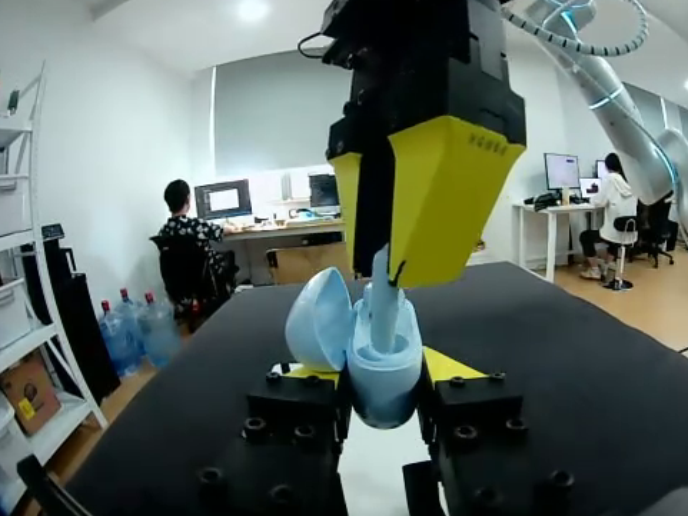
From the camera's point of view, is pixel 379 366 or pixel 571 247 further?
pixel 571 247

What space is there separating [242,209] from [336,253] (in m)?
1.512

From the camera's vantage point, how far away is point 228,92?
2662 mm

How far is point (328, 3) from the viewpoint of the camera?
5.774 ft

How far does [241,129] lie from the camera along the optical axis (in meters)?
2.727

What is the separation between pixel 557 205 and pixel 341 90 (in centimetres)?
223.2

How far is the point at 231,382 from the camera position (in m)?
0.337

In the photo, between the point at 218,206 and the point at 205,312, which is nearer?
the point at 205,312

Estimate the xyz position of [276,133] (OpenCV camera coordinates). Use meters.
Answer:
(-0.683, -1.192, 2.715)

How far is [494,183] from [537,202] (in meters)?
2.445

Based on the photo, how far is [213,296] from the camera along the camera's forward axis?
1.994 meters

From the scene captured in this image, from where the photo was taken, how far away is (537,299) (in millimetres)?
441

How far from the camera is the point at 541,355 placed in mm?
294

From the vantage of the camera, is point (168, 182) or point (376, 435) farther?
point (168, 182)

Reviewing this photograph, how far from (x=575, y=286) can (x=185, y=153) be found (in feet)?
12.784

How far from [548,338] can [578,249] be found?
311.5cm

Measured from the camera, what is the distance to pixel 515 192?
2.485 m

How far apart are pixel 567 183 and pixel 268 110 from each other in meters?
3.005

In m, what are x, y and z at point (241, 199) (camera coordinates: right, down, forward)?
(-0.964, -0.524, 2.646)

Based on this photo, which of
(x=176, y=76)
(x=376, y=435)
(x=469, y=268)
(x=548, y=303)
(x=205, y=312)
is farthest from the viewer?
(x=176, y=76)

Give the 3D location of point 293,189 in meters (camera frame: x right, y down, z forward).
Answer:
(-0.488, -0.648, 2.812)

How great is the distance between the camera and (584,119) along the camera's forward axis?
7.418ft

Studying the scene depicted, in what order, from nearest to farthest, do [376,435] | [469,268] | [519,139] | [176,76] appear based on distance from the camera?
[519,139] < [376,435] < [469,268] < [176,76]
